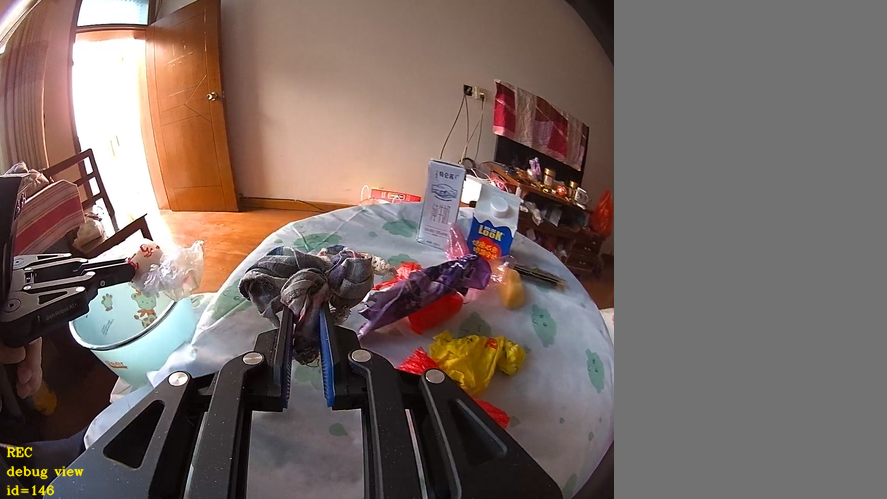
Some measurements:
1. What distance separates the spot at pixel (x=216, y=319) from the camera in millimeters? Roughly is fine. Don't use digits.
Two hundred thirty-two millimetres
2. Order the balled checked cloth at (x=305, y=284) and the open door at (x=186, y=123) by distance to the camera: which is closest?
The balled checked cloth
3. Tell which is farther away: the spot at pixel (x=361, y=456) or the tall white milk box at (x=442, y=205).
The tall white milk box at (x=442, y=205)
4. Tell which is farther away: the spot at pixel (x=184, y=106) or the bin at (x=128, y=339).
The spot at pixel (x=184, y=106)
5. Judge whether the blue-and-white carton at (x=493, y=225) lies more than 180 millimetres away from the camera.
Yes
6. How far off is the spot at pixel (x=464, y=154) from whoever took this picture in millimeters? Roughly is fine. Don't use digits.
One thousand three hundred thirteen millimetres
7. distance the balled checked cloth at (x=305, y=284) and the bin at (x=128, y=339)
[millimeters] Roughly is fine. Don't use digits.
Two hundred forty-three millimetres
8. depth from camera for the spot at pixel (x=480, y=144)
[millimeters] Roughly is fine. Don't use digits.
One thousand two hundred twenty-three millimetres
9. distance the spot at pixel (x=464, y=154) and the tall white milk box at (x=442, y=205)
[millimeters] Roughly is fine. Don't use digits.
One thousand four hundred fifty-seven millimetres
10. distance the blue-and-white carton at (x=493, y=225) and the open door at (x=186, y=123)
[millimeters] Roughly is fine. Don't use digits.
Two thousand fifty-three millimetres
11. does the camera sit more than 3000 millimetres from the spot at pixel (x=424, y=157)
No
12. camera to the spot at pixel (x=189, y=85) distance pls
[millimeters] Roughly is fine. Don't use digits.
One thousand four hundred millimetres
